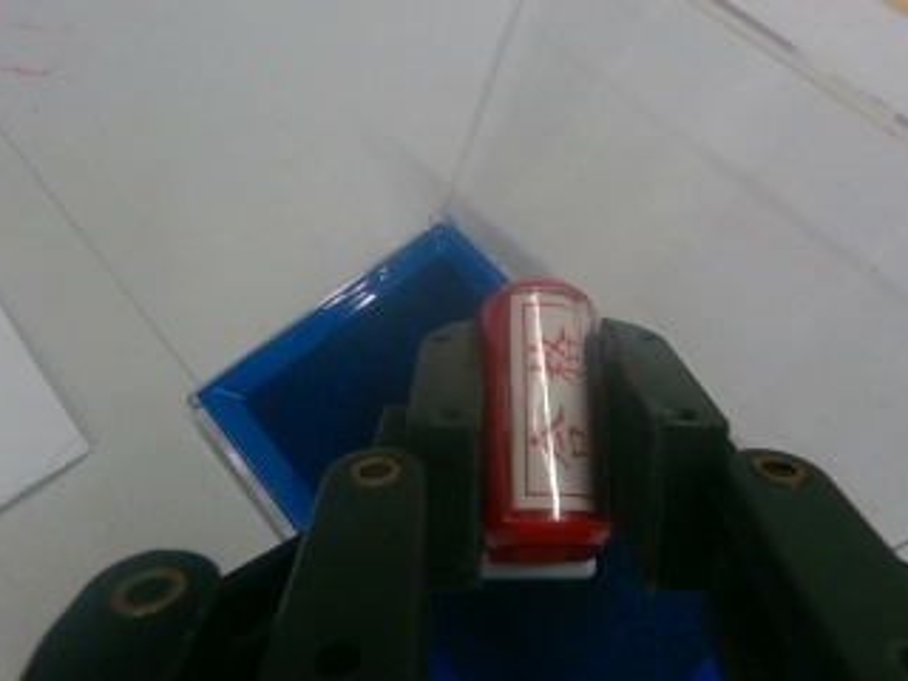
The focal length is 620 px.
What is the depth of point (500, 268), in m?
0.170
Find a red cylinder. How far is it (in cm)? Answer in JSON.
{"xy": [546, 529], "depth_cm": 8.5}
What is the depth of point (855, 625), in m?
0.049
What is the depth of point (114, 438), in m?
0.164
